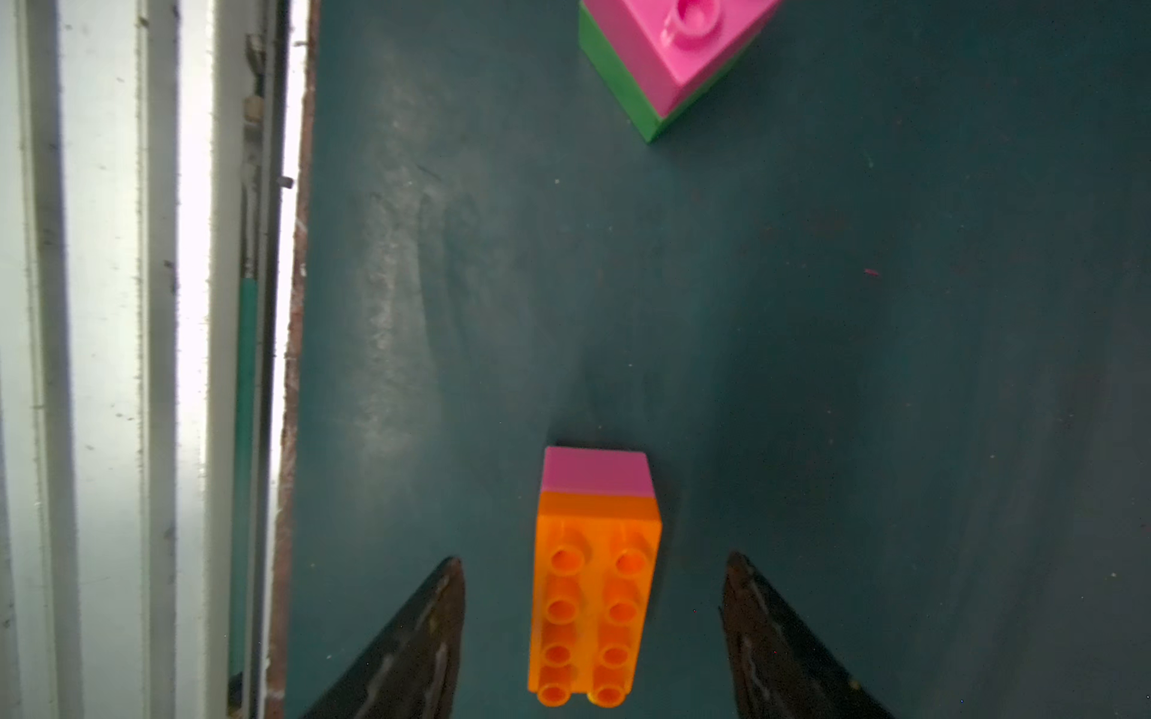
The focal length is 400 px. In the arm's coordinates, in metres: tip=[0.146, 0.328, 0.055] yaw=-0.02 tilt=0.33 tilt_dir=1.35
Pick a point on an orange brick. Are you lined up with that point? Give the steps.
Orange brick: at (597, 535)
Going straight down, the gripper lands at: (592, 561)
Offset right in the picture ≈ 0.001 m
Offset up in the picture ≈ 0.007 m
Picture right, in the arm's axes = (cos(yaw), sin(yaw)) = (cos(-0.02), sin(-0.02)) = (1.000, -0.020)
Picture up, in the arm's axes = (-sin(yaw), cos(yaw)) = (0.020, 1.000)
Move = offset right × picture right + offset up × picture up = 0.001 × (1.000, -0.020) + 0.007 × (0.020, 1.000) = (0.001, 0.007) m
Target = tip + move = (0.146, 0.328) + (0.001, 0.007) = (0.147, 0.335) m
Distance to move = √(0.001² + 0.007²) = 0.007 m
Lined up (within 0.02 m)? 0.007 < 0.02, so yes
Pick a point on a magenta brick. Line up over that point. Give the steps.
Magenta brick: at (609, 473)
Going straight down, the gripper lands at: (592, 561)
Offset right in the picture ≈ 0.007 m
Offset up in the picture ≈ 0.014 m
Picture right, in the arm's axes = (cos(yaw), sin(yaw)) = (cos(-0.02), sin(-0.02)) = (1.000, -0.020)
Picture up, in the arm's axes = (-sin(yaw), cos(yaw)) = (0.020, 1.000)
Move = offset right × picture right + offset up × picture up = 0.007 × (1.000, -0.020) + 0.014 × (0.020, 1.000) = (0.007, 0.014) m
Target = tip + move = (0.146, 0.328) + (0.007, 0.014) = (0.153, 0.342) m
Distance to move = √(0.007² + 0.014²) = 0.016 m
Lined up already (within 0.02 m)? 0.016 < 0.02, so yes
